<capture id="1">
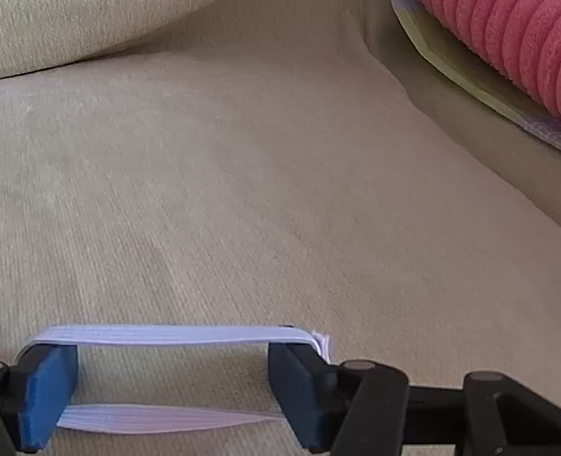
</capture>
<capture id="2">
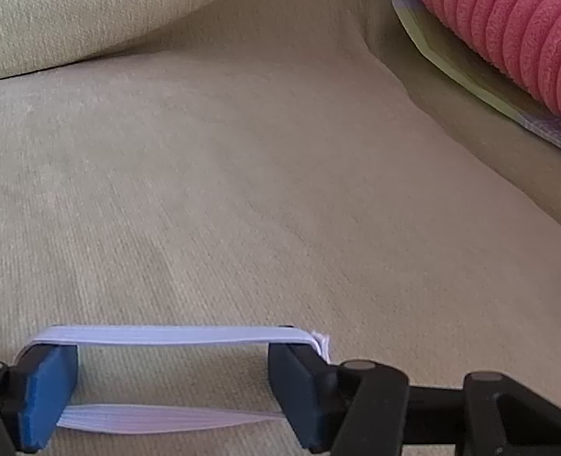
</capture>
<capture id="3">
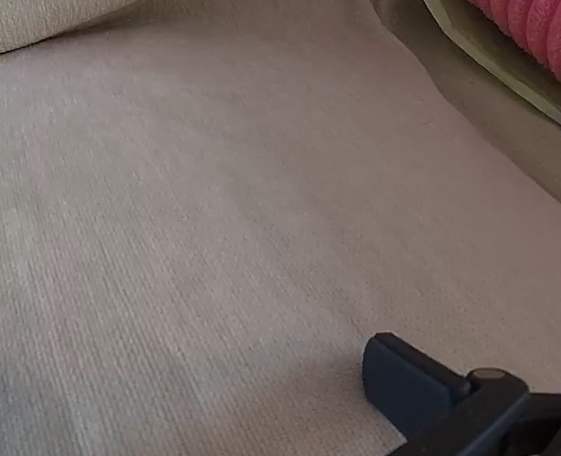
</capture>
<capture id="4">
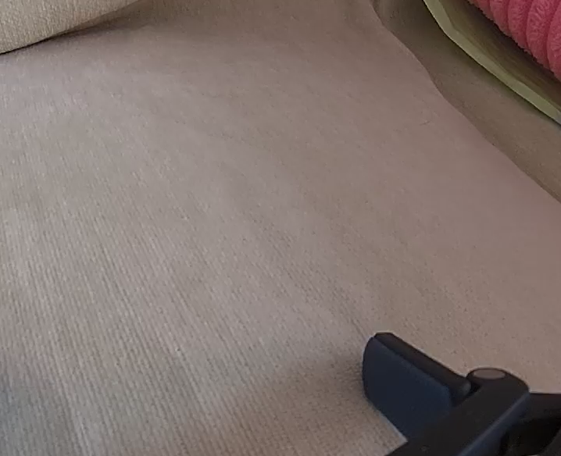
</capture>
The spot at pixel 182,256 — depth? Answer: Approx. 149 millimeters
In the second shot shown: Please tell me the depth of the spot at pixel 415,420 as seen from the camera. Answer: Approx. 90 millimeters
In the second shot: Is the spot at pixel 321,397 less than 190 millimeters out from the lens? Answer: Yes
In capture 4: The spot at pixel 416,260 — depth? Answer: Approx. 172 millimeters
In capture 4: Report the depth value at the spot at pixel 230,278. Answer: Approx. 148 millimeters
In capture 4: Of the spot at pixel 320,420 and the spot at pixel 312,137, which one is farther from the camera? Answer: The spot at pixel 312,137
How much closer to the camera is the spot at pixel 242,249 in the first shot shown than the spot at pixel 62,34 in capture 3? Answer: 36 millimeters
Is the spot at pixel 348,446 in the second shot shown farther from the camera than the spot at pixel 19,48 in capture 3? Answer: No
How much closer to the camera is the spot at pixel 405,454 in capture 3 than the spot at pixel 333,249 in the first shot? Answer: 144 millimeters
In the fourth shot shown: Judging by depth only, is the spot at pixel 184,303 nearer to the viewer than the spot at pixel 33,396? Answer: No
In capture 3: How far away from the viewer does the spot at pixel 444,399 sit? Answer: Approx. 104 millimeters
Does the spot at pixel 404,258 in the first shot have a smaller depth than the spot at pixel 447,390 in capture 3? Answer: No
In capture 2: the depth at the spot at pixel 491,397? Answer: Approx. 84 millimeters
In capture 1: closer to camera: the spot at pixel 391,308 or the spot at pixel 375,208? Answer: The spot at pixel 391,308
